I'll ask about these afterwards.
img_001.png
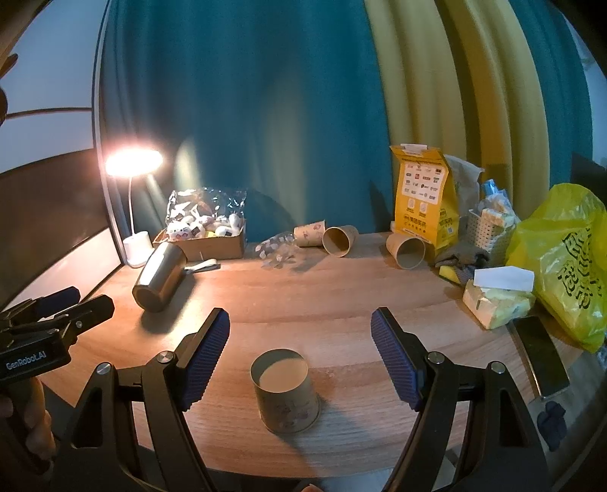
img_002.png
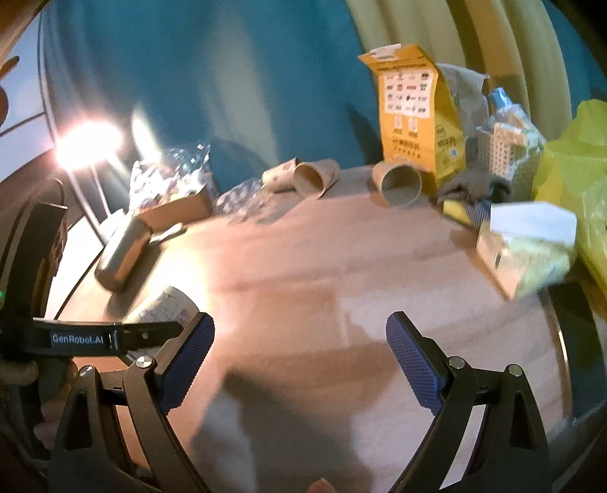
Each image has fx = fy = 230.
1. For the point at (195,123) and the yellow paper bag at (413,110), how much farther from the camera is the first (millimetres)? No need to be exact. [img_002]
177 mm
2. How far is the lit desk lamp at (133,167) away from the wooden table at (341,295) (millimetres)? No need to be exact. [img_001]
600 mm
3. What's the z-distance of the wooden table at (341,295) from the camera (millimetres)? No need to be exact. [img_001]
417 mm
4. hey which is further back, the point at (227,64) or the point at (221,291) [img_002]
the point at (227,64)
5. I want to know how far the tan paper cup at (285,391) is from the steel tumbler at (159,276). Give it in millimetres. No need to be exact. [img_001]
350 mm
